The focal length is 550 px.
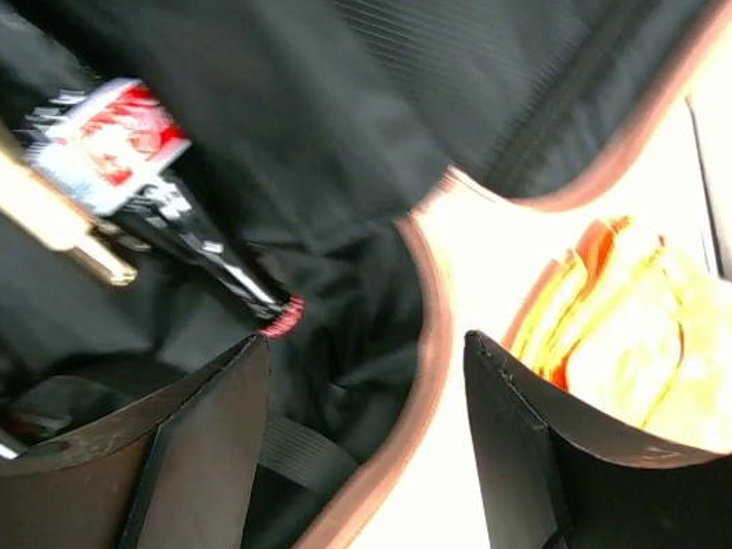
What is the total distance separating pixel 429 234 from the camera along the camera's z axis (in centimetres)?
23.5

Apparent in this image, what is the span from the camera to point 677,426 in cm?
42.8

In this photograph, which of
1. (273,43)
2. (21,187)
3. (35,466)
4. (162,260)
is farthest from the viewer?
(162,260)

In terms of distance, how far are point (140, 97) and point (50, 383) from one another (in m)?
0.14

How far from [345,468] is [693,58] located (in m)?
0.29

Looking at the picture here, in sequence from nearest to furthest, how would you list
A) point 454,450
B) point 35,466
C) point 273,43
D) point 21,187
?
point 35,466, point 273,43, point 21,187, point 454,450

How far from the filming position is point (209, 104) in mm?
236

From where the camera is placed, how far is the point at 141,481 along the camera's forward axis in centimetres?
7.2

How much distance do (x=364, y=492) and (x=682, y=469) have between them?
0.715ft

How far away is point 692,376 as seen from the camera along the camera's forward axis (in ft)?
1.41

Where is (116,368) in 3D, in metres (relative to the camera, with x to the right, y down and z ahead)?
(-0.118, 0.045, 0.262)

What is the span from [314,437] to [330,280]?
0.288 feet

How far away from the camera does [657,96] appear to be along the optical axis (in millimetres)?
299

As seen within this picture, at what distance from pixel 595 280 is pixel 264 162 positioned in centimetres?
26.2

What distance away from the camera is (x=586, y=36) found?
0.30 m

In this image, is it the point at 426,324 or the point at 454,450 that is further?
the point at 454,450

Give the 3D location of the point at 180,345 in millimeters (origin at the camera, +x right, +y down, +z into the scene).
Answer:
(-92, 35, 275)

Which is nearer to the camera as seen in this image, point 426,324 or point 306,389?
point 426,324

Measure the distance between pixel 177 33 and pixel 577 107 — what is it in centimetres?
20.4

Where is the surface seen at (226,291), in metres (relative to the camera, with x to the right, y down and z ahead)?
(-0.070, 0.008, 0.278)

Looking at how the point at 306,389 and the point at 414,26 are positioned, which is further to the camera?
the point at 306,389

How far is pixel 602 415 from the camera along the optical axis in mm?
87

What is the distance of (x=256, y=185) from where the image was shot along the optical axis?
0.859 ft
